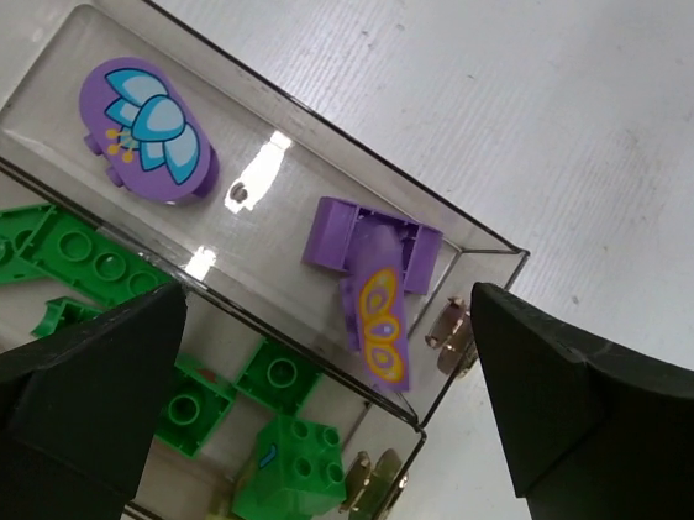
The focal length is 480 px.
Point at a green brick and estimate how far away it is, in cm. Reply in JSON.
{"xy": [200, 400], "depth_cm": 20.9}
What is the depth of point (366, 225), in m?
0.222
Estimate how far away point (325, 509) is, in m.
0.197
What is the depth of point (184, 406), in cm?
21.1
